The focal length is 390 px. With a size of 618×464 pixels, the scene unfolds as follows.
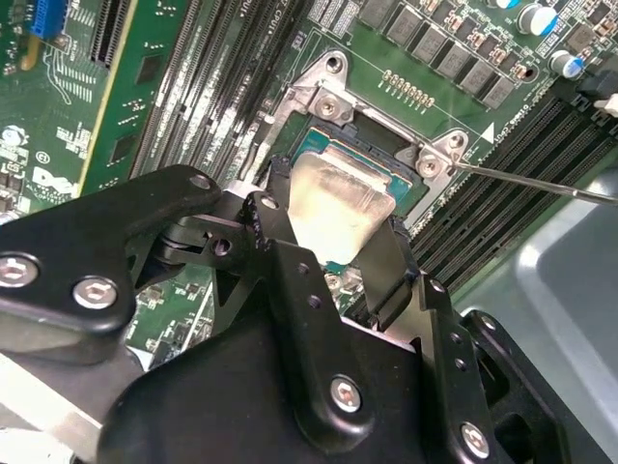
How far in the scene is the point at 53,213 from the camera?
0.070m

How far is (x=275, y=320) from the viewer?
0.076m

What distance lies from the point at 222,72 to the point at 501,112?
0.102 meters

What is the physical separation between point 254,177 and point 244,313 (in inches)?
2.96

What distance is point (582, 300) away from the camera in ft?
0.485

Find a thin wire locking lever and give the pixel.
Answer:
(526, 181)

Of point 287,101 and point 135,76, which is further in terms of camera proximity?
point 287,101

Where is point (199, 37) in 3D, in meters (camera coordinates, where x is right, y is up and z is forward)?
(-0.035, 0.063, 0.124)

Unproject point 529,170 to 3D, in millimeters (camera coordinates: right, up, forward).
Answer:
(90, 24, 155)

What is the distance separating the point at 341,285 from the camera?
0.187 meters

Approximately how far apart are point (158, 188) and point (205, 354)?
46mm

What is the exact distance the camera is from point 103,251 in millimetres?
68

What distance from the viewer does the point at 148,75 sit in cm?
11.8

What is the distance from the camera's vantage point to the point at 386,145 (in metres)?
0.148

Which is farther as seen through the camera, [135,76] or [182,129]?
[182,129]

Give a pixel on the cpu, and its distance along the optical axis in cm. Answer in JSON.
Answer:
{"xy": [333, 193], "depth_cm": 14.3}

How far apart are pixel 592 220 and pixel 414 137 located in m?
0.087

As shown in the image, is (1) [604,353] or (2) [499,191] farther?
(2) [499,191]

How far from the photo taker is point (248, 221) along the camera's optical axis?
107 millimetres
